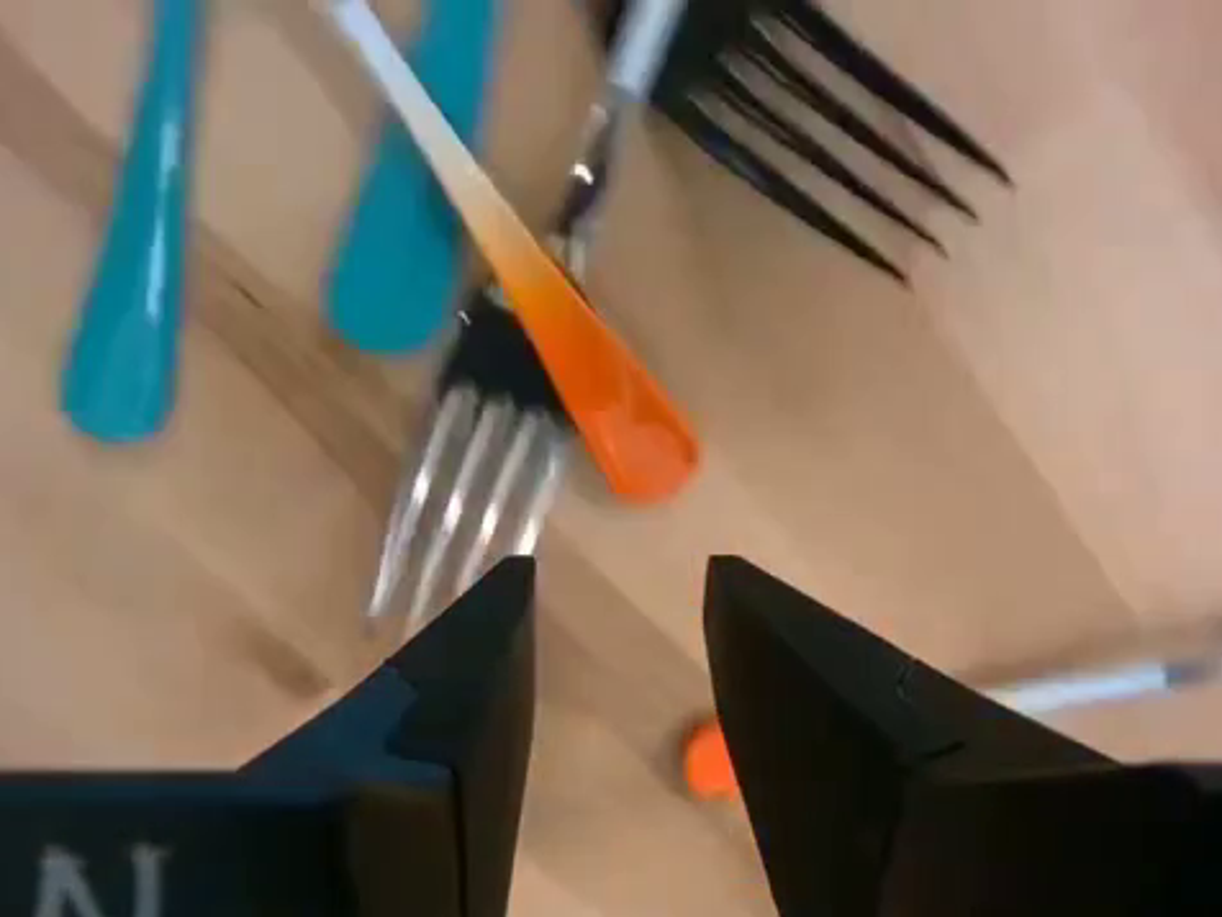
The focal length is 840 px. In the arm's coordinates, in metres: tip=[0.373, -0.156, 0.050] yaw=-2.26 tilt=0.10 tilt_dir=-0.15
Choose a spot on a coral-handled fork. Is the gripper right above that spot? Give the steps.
Coral-handled fork: at (571, 373)
Going straight down, the gripper lands at: (635, 496)
Offset right in the image ≈ -0.012 m
Offset up in the image ≈ 0.024 m
Image right, in the arm's axes = (cos(yaw), sin(yaw)) = (cos(-2.26), sin(-2.26)) = (-0.636, -0.772)
Image up, in the arm's axes = (-sin(yaw), cos(yaw)) = (0.772, -0.636)
Move = offset right × image right + offset up × image up = -0.012 × (-0.636, -0.772) + 0.024 × (0.772, -0.636) = (0.026, -0.006) m
Goal = tip + move = (0.373, -0.156) + (0.026, -0.006) = (0.399, -0.162) m
Distance to move = √(0.026² + (-0.006)²) = 0.027 m
Lined up (within 0.02 m)? 0.027 ≥ 0.02, so no
